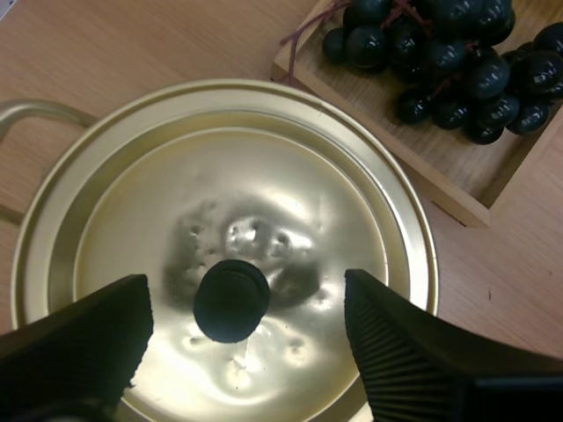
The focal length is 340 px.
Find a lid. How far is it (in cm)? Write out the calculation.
Pixel: (291, 185)
Edge pixels: (17, 250), (435, 250)
Span in the image = 435 - 17 = 418 px
Actual span: about 16.4 cm
Depth = focal length * actual span / span in the image = 340 * 16.4 / 418 = 13.3 cm
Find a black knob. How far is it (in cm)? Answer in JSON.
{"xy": [230, 300], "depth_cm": 11.7}
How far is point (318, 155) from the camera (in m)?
0.145
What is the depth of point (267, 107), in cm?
13.9
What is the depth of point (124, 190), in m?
0.137
